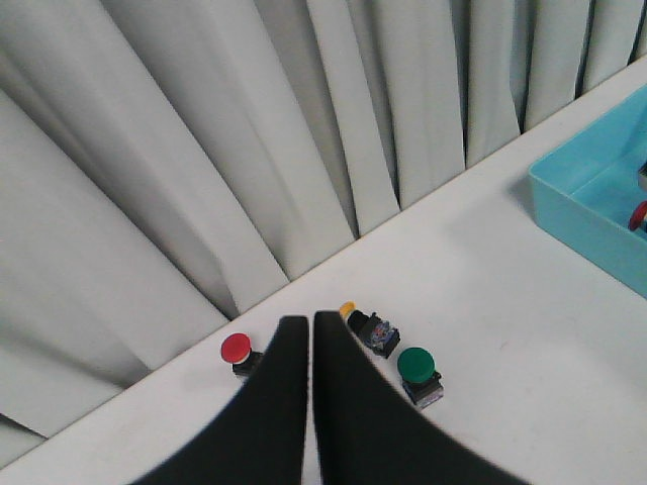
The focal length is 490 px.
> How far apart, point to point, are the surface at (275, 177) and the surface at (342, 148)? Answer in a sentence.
My estimate is 95 millimeters.
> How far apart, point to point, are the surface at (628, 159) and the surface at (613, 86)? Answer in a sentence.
My estimate is 179 millimeters.
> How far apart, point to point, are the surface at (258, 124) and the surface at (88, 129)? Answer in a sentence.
My estimate is 160 millimeters.
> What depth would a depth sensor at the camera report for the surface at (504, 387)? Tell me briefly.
553 millimeters.
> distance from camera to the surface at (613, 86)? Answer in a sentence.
Its depth is about 807 millimeters.
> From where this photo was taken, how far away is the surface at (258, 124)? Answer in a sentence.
The camera is 520 millimeters from the surface at (258, 124).
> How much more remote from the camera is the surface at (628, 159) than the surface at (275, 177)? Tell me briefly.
By about 108 millimeters.
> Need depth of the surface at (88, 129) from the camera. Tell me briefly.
Close to 458 millimeters.
